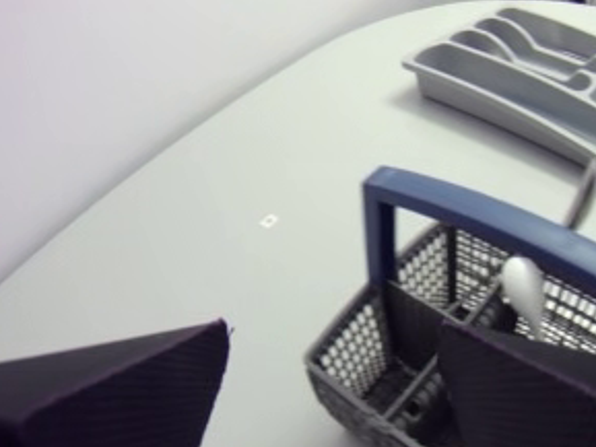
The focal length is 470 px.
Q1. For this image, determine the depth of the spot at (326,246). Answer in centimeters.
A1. 48.1

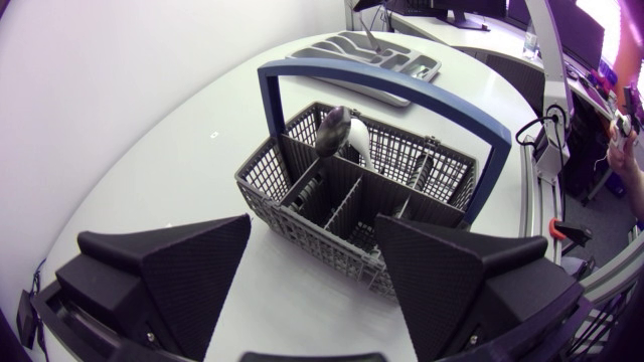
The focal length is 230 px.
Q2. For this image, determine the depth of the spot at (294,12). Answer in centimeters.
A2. 85.6

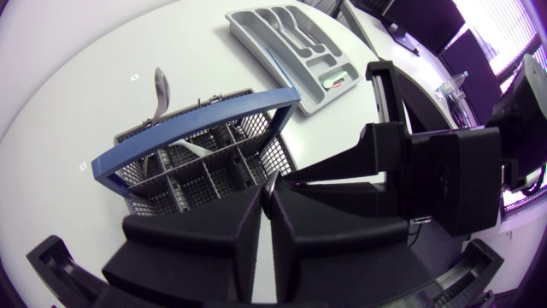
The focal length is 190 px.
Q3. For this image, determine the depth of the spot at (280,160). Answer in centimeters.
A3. 29.1

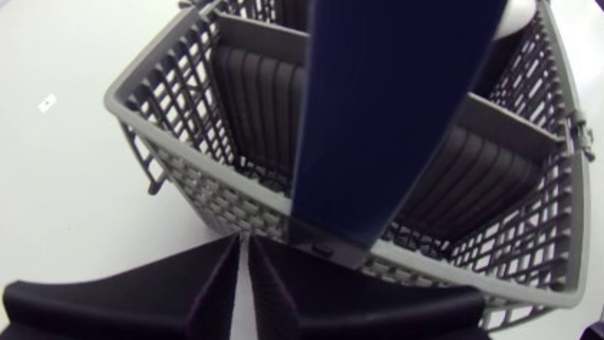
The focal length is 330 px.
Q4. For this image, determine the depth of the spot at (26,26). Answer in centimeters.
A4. 28.9

